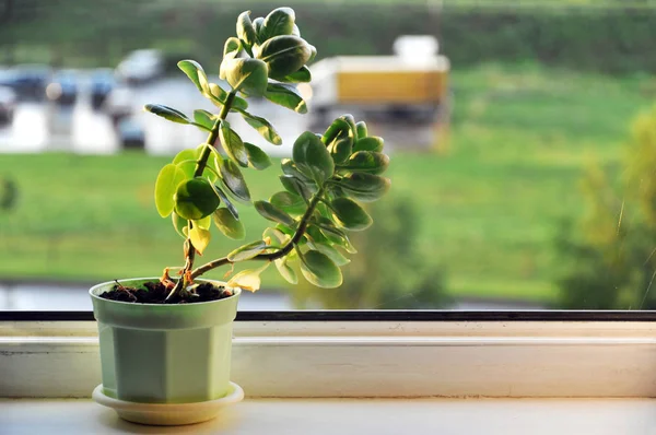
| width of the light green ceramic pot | 10.0 centimeters |
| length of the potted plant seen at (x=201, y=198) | 31.2 centimeters |
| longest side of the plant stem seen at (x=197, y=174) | 16.0 centimeters |
